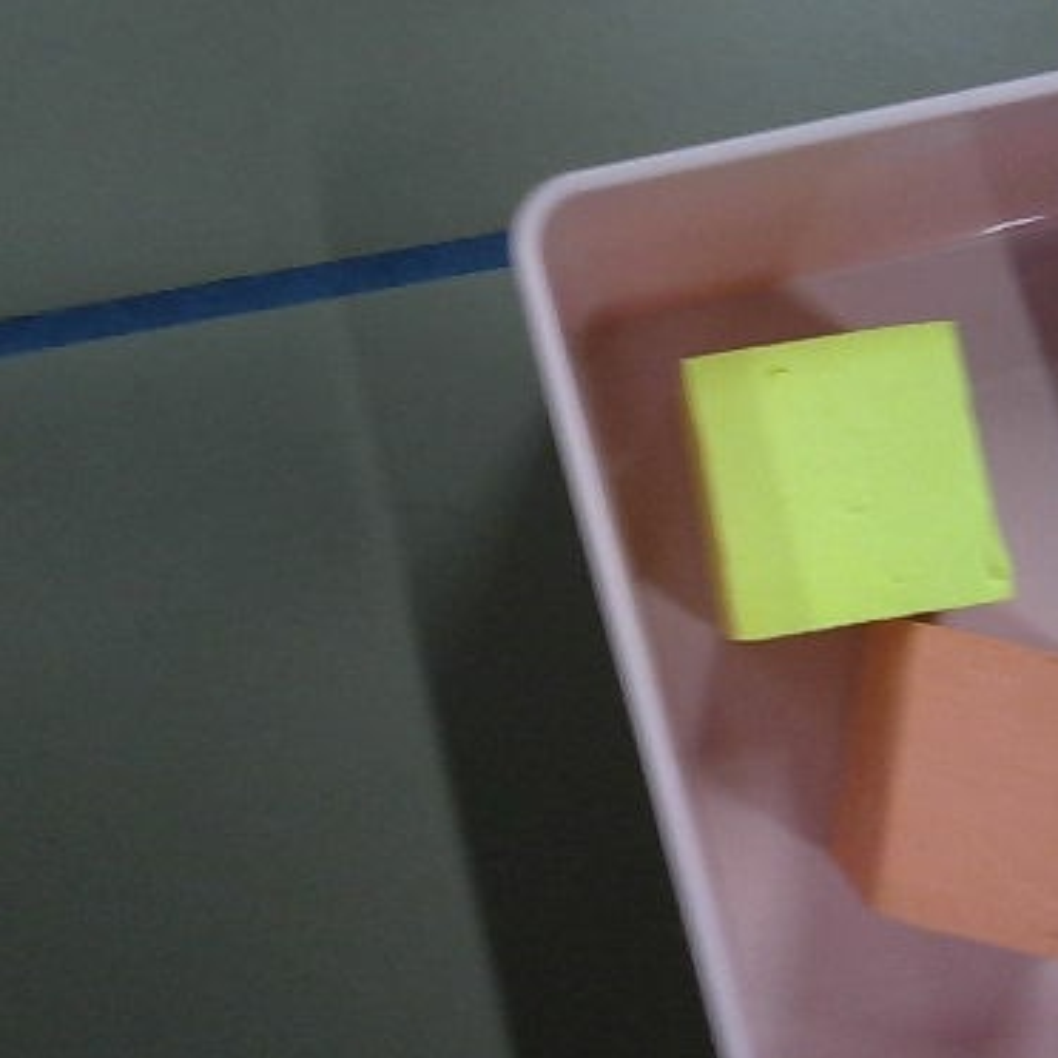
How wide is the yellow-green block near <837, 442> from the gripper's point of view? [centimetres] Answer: 6.1 centimetres
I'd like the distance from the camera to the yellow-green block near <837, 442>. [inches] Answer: 11.2 inches
